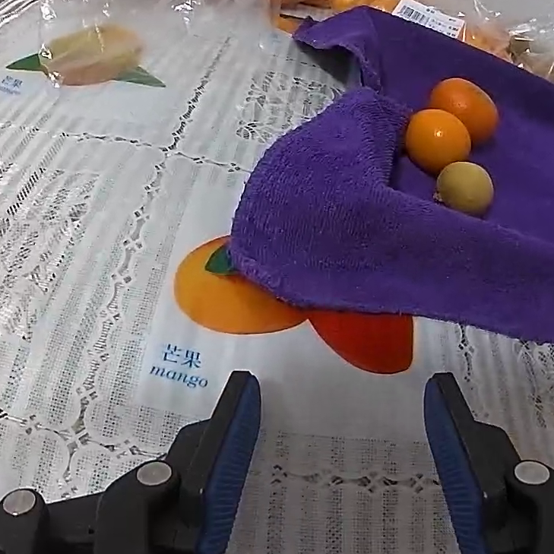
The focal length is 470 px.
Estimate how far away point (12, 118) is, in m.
0.16
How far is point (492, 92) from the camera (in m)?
0.31
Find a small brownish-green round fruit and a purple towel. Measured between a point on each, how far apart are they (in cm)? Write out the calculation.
Small brownish-green round fruit: pixel (465, 188), depth ≈ 19.9 cm
Purple towel: pixel (339, 223), depth ≈ 14.7 cm
Offset in the image plane ≈ 5.9 cm
Depth offset = 19.9 - 14.7 = 5.2 cm
Total distance = sqrt(offset in the image plane^2 + depth offset^2) = sqrt(5.9^2 + 5.2^2) = 7.9 cm
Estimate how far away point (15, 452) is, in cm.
9.2
